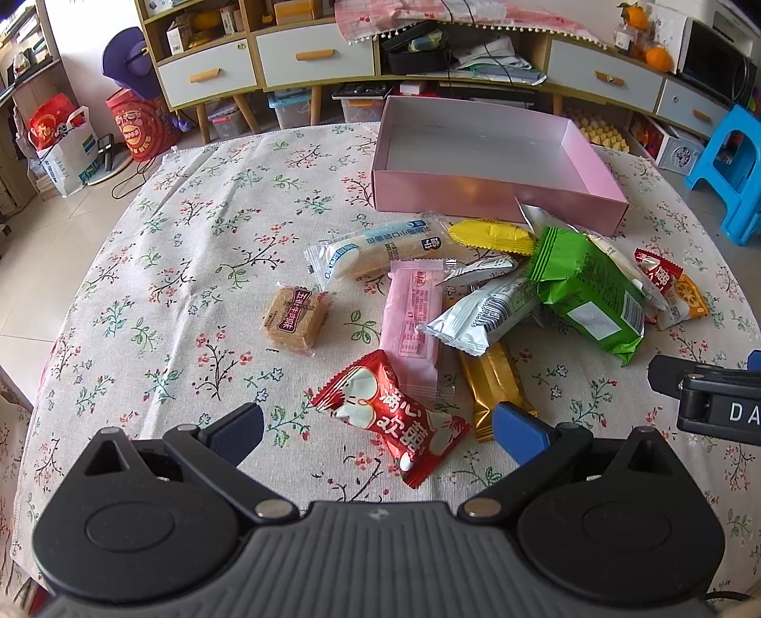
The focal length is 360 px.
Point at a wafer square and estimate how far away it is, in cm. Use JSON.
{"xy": [295, 318], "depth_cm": 23.3}
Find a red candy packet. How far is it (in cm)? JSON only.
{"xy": [395, 416], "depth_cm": 18.5}
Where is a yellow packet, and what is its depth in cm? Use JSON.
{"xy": [492, 235], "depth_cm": 22.1}
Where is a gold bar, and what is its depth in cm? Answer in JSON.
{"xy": [495, 385], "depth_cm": 20.7}
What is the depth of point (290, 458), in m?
0.200
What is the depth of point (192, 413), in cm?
21.8
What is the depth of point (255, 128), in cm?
109.7
